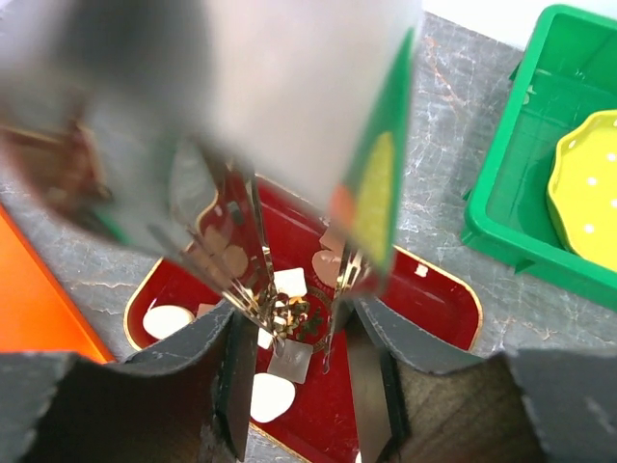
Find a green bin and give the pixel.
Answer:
[501,183]

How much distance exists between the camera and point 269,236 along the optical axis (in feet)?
1.059

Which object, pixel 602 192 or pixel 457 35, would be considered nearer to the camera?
pixel 602 192

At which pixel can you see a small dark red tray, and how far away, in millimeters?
(433, 294), 304 millimeters

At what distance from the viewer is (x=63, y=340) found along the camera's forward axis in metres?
0.294

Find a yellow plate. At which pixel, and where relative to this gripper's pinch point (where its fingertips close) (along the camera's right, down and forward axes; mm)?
(584, 188), offset (246, -59, 179)

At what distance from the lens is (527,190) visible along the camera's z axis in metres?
0.342

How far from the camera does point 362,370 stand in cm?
10.3

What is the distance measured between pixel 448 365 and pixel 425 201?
0.287 meters

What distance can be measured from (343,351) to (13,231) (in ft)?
0.985

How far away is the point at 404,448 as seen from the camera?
2.65 inches

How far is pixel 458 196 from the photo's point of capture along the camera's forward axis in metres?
0.340

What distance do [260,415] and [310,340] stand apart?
2.52 inches

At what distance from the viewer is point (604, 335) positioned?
0.296 meters

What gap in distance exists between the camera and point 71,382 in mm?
35

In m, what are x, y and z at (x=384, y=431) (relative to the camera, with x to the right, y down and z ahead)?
(0.016, 0.040, 0.076)

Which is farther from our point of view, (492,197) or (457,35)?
(457,35)

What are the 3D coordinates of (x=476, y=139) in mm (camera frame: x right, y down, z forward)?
(164, -90, 361)

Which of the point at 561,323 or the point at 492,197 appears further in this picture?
the point at 492,197

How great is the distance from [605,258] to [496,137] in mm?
138
